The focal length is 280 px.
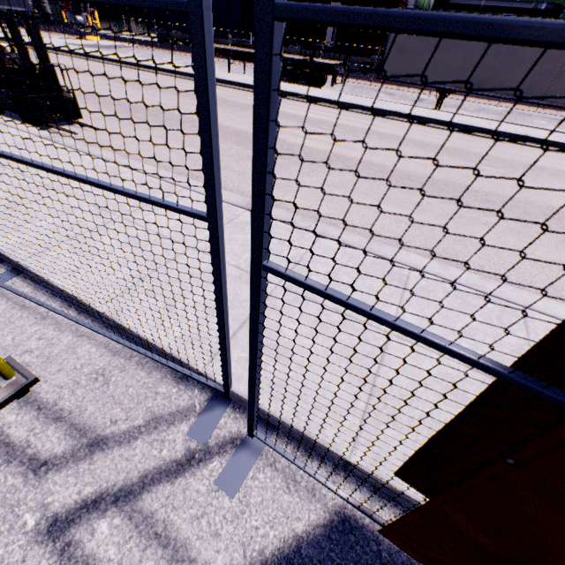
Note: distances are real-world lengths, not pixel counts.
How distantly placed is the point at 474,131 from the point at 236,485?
216 cm

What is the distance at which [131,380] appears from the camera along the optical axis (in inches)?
91.0

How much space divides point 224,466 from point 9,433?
1.51m

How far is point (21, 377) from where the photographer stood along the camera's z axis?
2162 mm

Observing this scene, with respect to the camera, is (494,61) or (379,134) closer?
(379,134)

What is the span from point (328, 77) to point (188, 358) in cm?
2576

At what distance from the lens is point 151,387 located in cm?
228

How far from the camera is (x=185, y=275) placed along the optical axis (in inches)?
122

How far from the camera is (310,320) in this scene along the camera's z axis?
277 cm

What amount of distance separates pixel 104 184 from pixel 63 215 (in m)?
3.24

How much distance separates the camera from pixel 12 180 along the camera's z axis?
4422 mm

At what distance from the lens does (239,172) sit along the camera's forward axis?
6203 mm

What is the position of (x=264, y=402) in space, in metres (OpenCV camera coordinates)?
(-0.14, 0.90, 2.12)

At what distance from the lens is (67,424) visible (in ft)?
6.63

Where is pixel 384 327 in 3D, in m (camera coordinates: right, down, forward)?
(1.01, 0.45, 2.79)

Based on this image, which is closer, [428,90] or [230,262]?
[230,262]

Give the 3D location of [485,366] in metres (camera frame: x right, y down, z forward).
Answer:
(0.55, 0.23, 0.76)

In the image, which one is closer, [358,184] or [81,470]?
[81,470]

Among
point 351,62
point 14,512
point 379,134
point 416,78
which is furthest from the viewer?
point 351,62

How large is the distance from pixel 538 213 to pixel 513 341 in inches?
192

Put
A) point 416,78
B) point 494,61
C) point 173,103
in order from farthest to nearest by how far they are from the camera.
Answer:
1. point 416,78
2. point 494,61
3. point 173,103

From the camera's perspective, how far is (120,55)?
66.0 ft

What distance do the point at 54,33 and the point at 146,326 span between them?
4852cm
